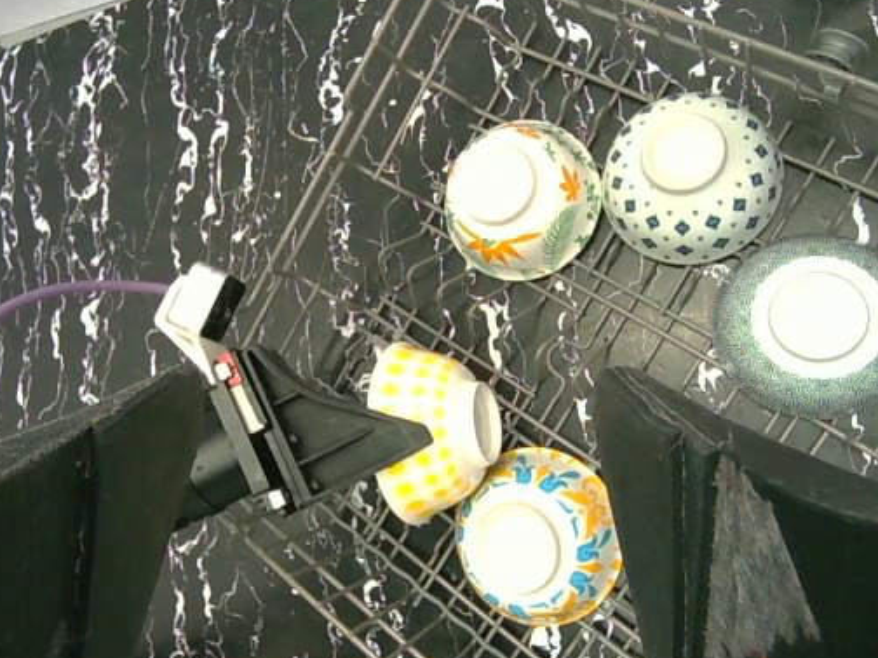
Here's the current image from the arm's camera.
Query: What gripper opening do I need for the blue-dotted bowl @ (x=695, y=164)? (in centimetres)
Result: 10.6 cm
Query: How much distance separates the camera from the yellow dotted bowl @ (x=420, y=385)? (in centimetres)
Result: 43.2 cm
